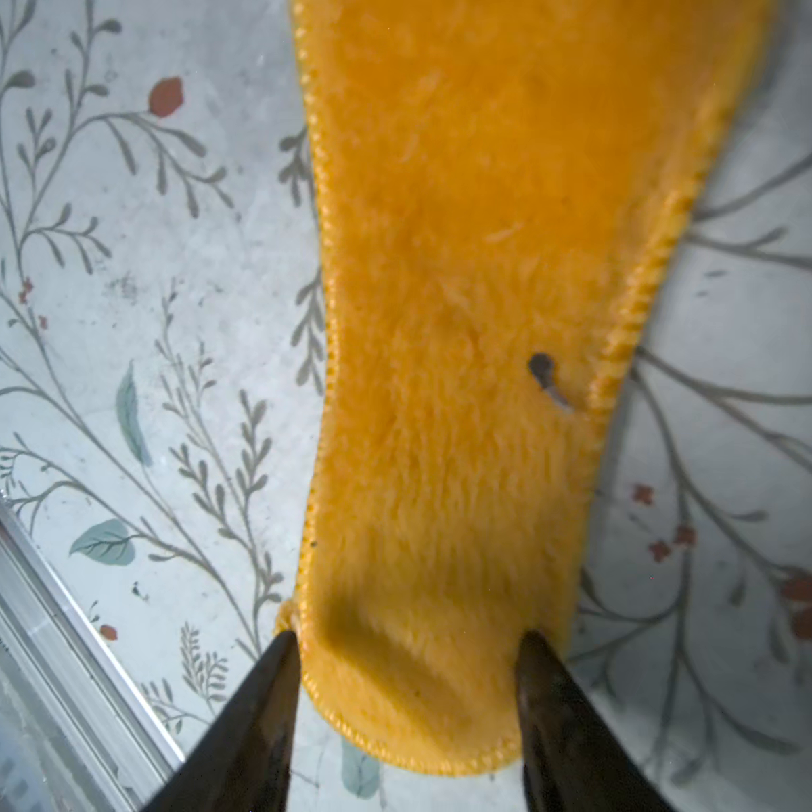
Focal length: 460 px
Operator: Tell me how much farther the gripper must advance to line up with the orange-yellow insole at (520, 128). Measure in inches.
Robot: The orange-yellow insole at (520, 128) is 0.9 inches ahead.
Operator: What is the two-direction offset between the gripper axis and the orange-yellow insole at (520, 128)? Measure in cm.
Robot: It's 1.7 centimetres right and 9.1 centimetres up in the gripper's frame.
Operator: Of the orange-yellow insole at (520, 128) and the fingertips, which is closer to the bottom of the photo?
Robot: The fingertips are closer to the bottom edge than the orange-yellow insole at (520, 128).
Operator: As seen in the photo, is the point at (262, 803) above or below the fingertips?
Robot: In the photo, the point at (262, 803) is below the fingertips.
